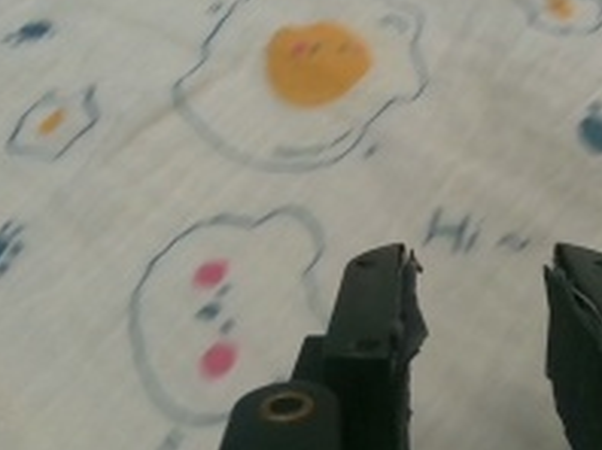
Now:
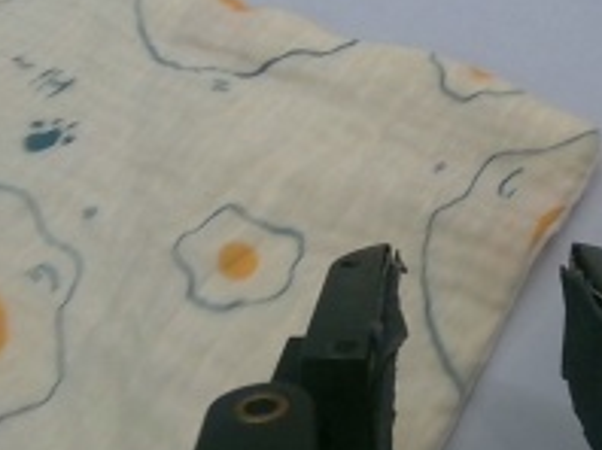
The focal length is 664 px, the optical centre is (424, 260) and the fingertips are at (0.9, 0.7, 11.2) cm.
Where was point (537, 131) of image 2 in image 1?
out of view
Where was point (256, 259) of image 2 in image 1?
[573, 7]
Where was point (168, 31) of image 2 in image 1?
out of view
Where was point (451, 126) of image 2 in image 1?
out of view
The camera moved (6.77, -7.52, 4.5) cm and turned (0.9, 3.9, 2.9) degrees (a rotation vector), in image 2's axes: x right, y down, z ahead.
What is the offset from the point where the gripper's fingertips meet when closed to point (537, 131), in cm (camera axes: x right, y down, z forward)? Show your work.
In image 1: out of view, so can't triangulate
Depth ≈ 17.2 cm
Right of the camera = (x - centre x) * depth / focal length = (537 - 424) * 17.2 / 664 = 2.9 cm
Down from the camera = (y - centre y) * depth / focal length = (131 - 260) * 17.2 / 664 = -3.3 cm
Offset = (right, down, depth) - fingertips = (2.9, -3.3, 17.2) - (0.9, 0.7, 11.2) = (2.0, -4.0, 6.0) cm
Between the fingers? no
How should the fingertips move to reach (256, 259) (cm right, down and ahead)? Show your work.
In image 1: (573, 7)
Lens distortion: small
Corrected for the turn = (573, 7) rotated by (-0.9, -3.9, -2.9) degrees = (513, 16)
Shift in x = 513 - 256 = 257 px
Pixels from centre = 513 - 424 = 89 px
Depth = (focal length * move right - pixels from centre * move ahead) / shift = (664 * 6.77 - 89 * 4.5) / 257 = (4495.28 - 400.5) / 257 = 4094.78 / 257 = 15.9 cm
Right of the camera = (x - centre x) * depth / focal length = (256 - 424) * 15.9 / 664 = -4.0 cm
Down from the camera = (y - centre y) * depth / focal length = (259 - 260) * 15.9 / 664 = 0.0 cm
Offset = (right, down, depth) - fingertips = (-4.0, 0.0, 15.9) - (0.9, 0.7, 11.2) = (-4.9, -0.7, 4.7) cm
Between the fingers? no
